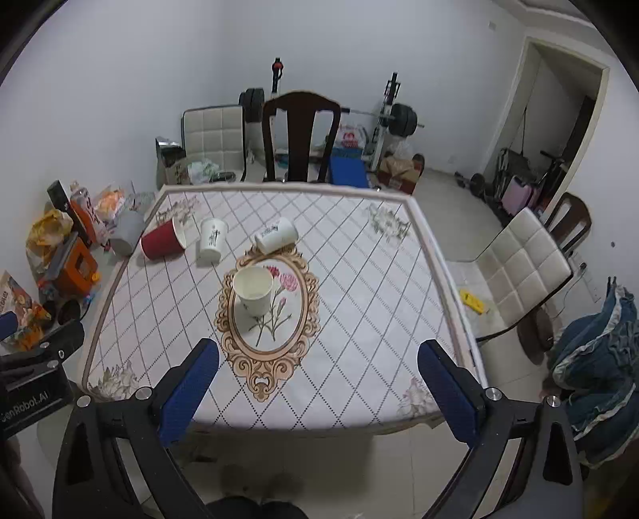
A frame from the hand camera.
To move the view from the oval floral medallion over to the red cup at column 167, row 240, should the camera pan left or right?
Left.
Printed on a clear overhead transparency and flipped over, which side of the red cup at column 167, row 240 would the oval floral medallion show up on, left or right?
Left.
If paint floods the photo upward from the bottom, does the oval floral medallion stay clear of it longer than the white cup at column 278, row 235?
No.
